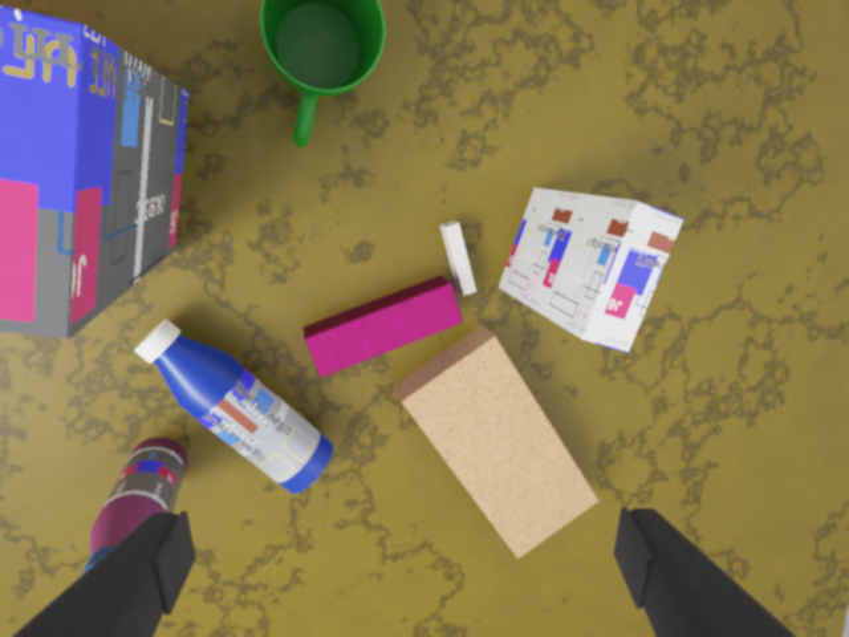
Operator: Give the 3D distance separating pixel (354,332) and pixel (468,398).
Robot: 11 cm
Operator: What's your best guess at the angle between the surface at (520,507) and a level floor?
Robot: 0 degrees
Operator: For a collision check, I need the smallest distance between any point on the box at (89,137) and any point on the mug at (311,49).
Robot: 6 cm
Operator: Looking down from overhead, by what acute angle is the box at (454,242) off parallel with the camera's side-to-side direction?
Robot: 74 degrees
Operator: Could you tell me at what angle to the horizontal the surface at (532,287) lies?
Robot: 90 degrees
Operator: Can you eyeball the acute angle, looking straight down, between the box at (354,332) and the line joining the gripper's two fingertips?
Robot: 18 degrees
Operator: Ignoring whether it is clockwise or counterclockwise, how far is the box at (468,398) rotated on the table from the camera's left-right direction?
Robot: 57 degrees
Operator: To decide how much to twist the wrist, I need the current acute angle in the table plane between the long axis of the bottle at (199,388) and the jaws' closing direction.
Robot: 48 degrees
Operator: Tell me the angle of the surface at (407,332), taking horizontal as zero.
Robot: 0 degrees
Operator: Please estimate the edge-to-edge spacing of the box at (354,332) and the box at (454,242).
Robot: 1 cm
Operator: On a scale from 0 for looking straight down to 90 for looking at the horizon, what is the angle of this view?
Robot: 20 degrees
